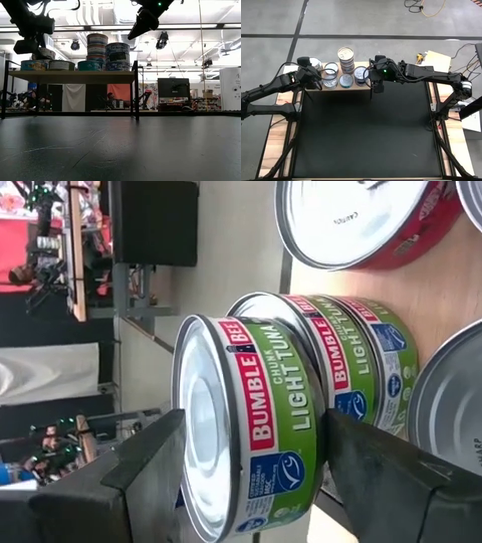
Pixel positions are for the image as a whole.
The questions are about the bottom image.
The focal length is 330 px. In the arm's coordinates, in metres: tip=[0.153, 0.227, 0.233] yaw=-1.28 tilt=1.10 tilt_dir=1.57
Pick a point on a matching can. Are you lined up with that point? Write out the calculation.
Matching can: at (343, 362)
Spot straight below the gripper: (372, 403)
Error right in the image: about 0.003 m
Error up in the image: about 0.019 m
Image right, in the arm's axes = (cos(yaw), sin(yaw)) = (cos(-1.28), sin(-1.28)) = (0.287, -0.958)
Image up, in the arm's axes = (-sin(yaw), cos(yaw)) = (0.958, 0.287)
Move = error right * image right + error up * image up = 0.003 * (0.287, -0.958) + 0.019 * (0.958, 0.287) = (0.019, 0.003) m
Goal = tip + move = (0.153, 0.227) + (0.019, 0.003) = (0.172, 0.230) m
Length of the move = sqrt(0.019^2 + 0.003^2) = 0.019 m
Lined up (within 0.02 m)? 0.019 < 0.02, so yes
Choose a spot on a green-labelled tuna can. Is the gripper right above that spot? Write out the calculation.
Green-labelled tuna can: at (247, 436)
Spot straight below the gripper: (372, 403)
Error right in the image: about 0.013 m, ignoring height (the point only appears left of the landing spot because of the viewpoint)
Error up in the image: about 0.000 m
Image right, in the arm's axes = (cos(yaw), sin(yaw)) = (cos(-1.28), sin(-1.28)) = (0.287, -0.958)
Image up, in the arm's axes = (-sin(yaw), cos(yaw)) = (0.958, 0.287)
Move = error right * image right + error up * image up = 0.013 * (0.287, -0.958) + 0.000 * (0.958, 0.287) = (0.004, -0.012) m
Goal = tip + move = (0.153, 0.227) + (0.004, -0.012) = (0.157, 0.215) m
Length of the move = sqrt(0.004^2 + (-0.012)^2) = 0.013 m
Lined up (within 0.02 m)? 0.013 < 0.02, so yes
